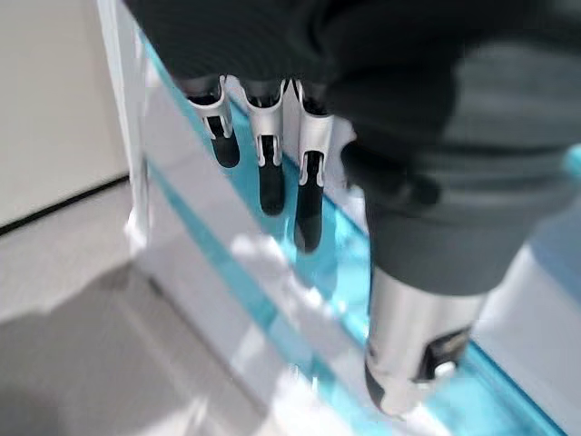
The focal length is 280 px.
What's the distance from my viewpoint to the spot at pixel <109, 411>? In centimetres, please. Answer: The camera is 42.9 cm from the spot at pixel <109, 411>.
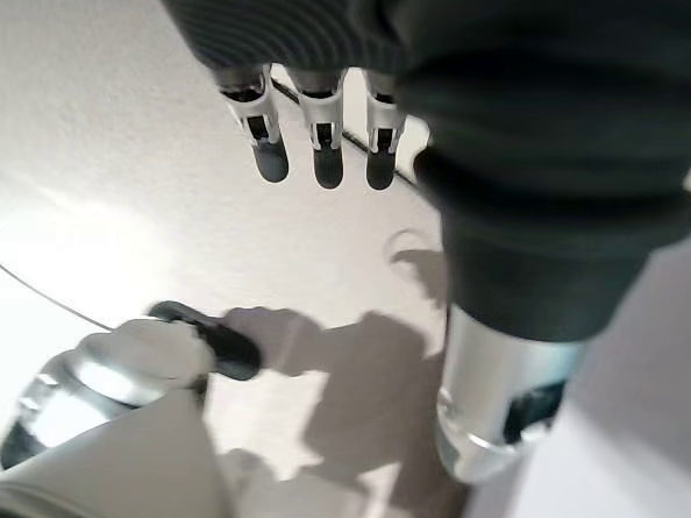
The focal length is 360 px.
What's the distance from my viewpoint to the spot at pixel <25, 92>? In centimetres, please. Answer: The camera is 56.8 cm from the spot at pixel <25, 92>.
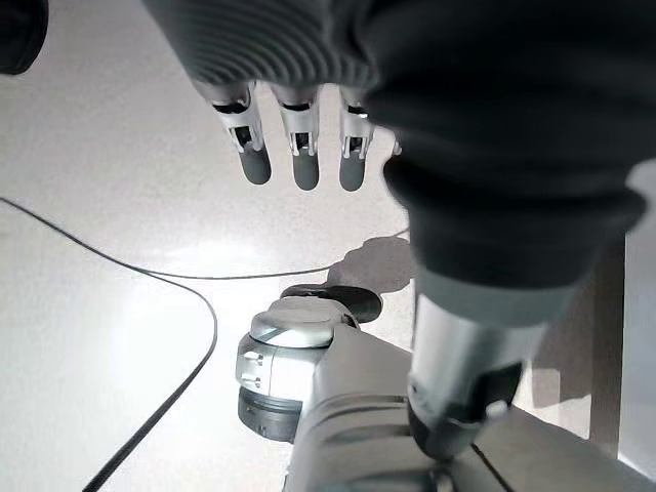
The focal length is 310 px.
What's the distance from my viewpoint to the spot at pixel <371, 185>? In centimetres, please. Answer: The camera is 59.8 cm from the spot at pixel <371, 185>.
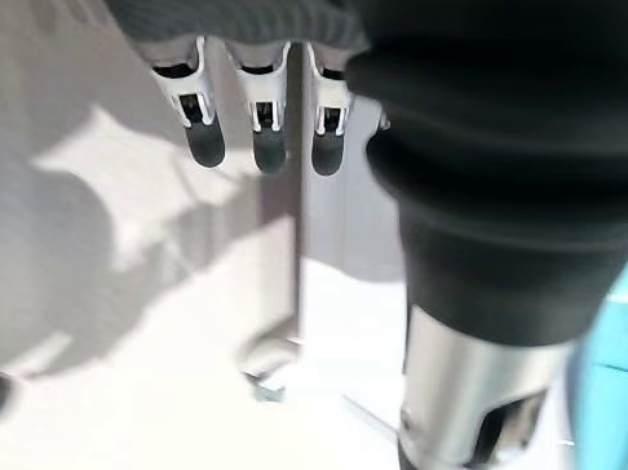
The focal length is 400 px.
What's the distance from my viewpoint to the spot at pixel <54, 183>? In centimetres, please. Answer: The camera is 46.8 cm from the spot at pixel <54, 183>.
